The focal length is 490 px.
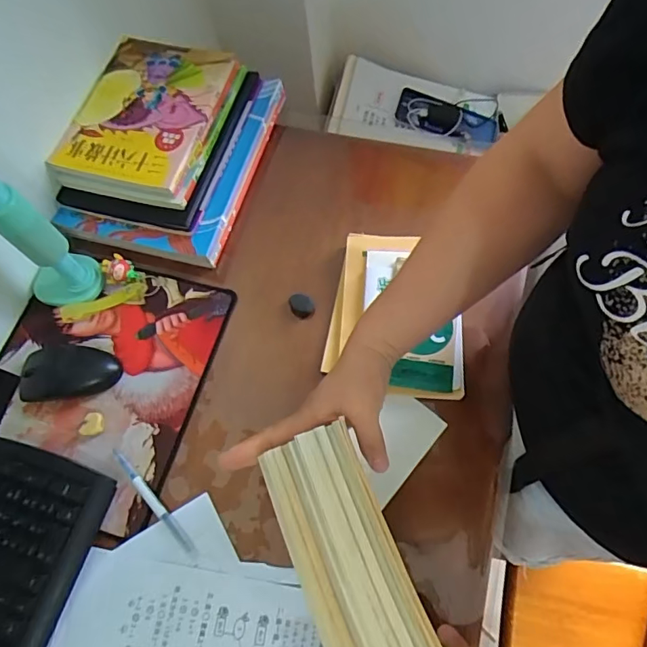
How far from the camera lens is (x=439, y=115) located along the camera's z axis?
0.958 m

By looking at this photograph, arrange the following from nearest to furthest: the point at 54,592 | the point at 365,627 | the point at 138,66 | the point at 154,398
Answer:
the point at 365,627, the point at 54,592, the point at 154,398, the point at 138,66

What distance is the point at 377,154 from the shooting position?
638mm

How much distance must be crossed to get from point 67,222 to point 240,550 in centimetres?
43.1

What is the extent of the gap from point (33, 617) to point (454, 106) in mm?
1023

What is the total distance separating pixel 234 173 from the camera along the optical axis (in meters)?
0.612

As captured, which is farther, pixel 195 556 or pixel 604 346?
pixel 195 556

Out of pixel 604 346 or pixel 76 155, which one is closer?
pixel 604 346

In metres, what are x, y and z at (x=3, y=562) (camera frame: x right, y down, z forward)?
(-0.297, 0.222, 0.449)

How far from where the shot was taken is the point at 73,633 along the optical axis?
1.473 ft

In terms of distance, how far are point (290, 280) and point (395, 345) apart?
228mm

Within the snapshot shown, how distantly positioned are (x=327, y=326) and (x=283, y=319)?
0.179ft

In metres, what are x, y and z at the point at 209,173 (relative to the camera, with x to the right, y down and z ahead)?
(-0.140, -0.183, 0.591)

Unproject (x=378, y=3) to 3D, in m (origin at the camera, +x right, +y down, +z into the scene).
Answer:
(0.084, -0.491, 0.744)

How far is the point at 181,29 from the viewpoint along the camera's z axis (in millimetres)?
836

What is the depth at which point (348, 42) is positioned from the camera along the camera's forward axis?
868mm

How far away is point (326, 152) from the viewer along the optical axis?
649mm

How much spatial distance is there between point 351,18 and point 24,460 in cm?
78.1

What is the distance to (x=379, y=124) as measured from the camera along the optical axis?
37.64 inches

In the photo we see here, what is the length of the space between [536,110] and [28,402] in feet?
1.857

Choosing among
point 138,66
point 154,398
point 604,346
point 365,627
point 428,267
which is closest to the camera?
point 604,346

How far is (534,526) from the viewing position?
0.465 meters

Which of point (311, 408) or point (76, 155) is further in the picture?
point (76, 155)
